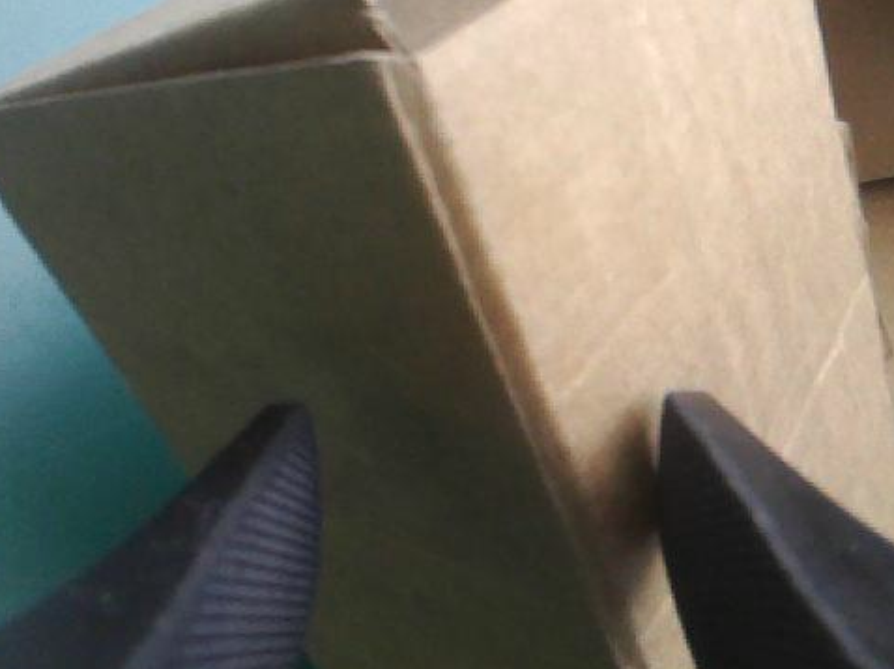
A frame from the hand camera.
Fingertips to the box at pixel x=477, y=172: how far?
44 millimetres
